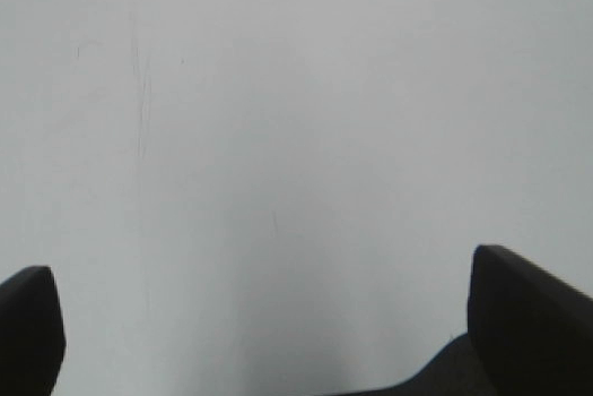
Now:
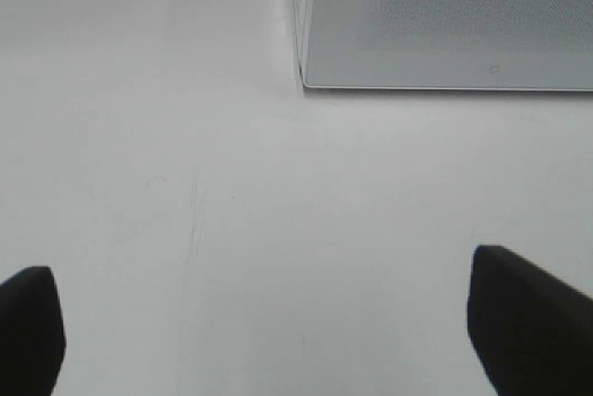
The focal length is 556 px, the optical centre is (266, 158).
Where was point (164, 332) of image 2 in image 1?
[124, 222]
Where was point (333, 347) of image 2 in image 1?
[312, 220]
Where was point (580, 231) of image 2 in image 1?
[582, 58]
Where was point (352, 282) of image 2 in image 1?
[329, 144]
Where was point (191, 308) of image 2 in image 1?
[151, 192]
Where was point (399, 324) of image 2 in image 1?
[382, 186]
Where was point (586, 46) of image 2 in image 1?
out of view
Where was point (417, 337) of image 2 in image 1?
[401, 199]
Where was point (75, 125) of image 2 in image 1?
out of view
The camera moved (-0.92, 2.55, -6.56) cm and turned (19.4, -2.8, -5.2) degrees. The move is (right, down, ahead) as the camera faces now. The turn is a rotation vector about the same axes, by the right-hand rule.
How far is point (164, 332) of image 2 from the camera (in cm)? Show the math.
Same point in image 1: (124, 222)
Lens distortion: small
Without the rotation = (124, 222) rotated by (-19.4, 2.8, 5.2) degrees = (125, 413)
Shift in y = 413 − 332 = 81 px
Pixels from centre = 413 − 158 = 255 px
Depth = (focal length × move down − pixels from centre × move ahead) / shift = (556 × 2.55 − 255 × (-6.56)) / 81 = (1417.8 − (-1672.8)) / 81 = 3090.6 / 81 = 38.2 cm
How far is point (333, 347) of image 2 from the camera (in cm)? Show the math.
Same point in image 1: (312, 220)
Lens distortion: small
Without the rotation = (312, 220) rotated by (-19.4, 2.8, 5.2) degrees = (330, 433)
Shift in y = 433 − 347 = 86 px
Pixels from centre = 433 − 158 = 275 px
Depth = (focal length × move down − pixels from centre × move ahead) / shift = (556 × 2.55 − 275 × (-6.56)) / 86 = (1417.8 − (-1804)) / 86 = 3221.8 / 86 = 37.5 cm
